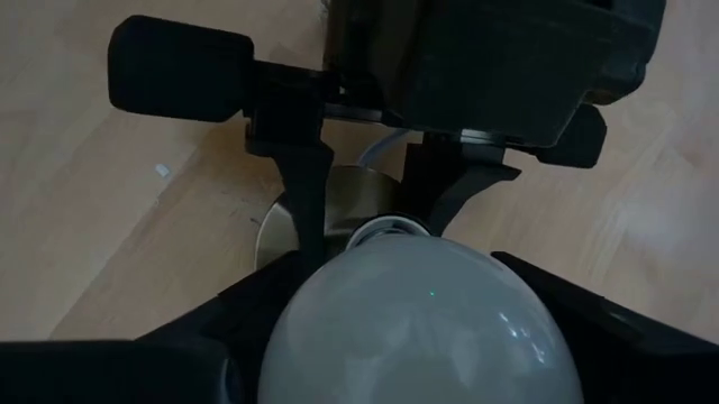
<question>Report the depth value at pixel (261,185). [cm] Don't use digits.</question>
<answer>Twenty centimetres</answer>
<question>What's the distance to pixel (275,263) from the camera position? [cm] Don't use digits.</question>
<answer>Nine centimetres</answer>
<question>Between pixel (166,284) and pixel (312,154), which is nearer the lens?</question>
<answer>Pixel (312,154)</answer>
